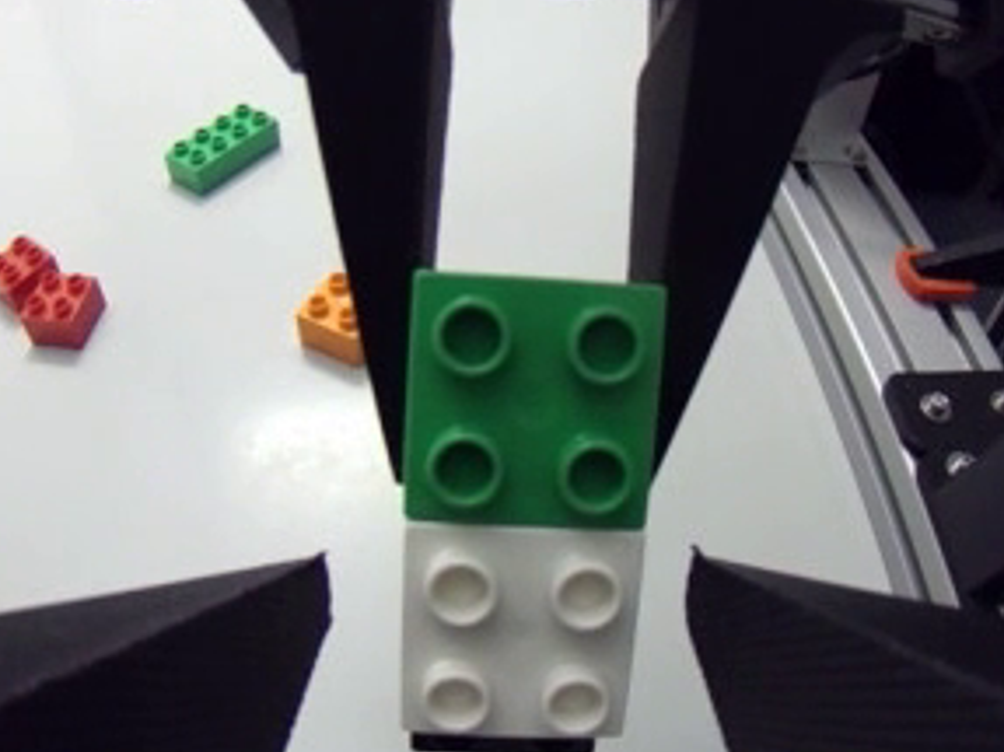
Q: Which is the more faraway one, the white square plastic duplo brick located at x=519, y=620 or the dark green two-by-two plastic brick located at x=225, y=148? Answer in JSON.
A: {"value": "dark green two-by-two plastic brick"}
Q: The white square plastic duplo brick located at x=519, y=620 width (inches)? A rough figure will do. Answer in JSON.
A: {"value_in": 1}
